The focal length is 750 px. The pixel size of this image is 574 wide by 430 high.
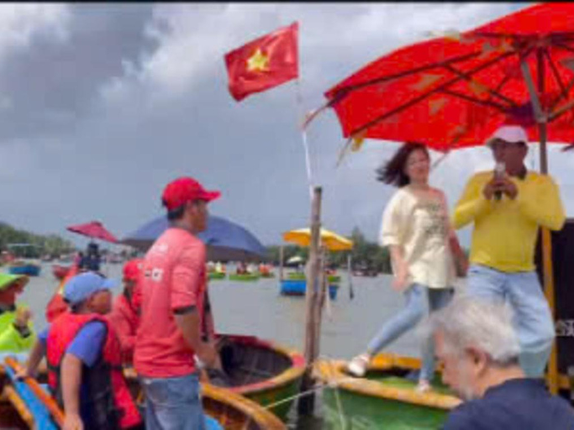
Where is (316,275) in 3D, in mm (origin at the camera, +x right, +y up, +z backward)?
(357, -740, -9094)

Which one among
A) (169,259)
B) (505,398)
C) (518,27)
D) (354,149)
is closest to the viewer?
(505,398)

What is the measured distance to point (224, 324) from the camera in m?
30.2

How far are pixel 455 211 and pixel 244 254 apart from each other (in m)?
7.69

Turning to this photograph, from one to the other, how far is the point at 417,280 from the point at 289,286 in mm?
43740

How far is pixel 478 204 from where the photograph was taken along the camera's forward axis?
4512mm

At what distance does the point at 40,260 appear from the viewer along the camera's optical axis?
7642cm

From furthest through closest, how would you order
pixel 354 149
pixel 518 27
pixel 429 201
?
pixel 354 149 > pixel 429 201 > pixel 518 27

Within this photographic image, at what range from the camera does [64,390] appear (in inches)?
149

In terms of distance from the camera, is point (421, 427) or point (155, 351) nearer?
point (155, 351)

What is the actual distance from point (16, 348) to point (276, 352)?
3319mm

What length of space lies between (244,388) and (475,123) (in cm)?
310

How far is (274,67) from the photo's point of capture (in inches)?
332

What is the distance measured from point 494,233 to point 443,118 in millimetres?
2037

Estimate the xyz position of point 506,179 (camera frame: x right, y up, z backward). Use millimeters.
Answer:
(1266, 206, -4325)

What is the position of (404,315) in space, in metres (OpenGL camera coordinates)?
(0.80, -0.69, -5.12)

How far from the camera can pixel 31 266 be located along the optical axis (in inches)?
2620

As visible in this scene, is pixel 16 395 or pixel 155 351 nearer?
pixel 155 351

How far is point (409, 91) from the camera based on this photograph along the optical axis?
5.80 meters

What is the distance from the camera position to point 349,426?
18.3 feet

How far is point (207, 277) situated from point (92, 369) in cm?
79

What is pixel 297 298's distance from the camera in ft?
159

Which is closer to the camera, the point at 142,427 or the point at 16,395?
the point at 142,427
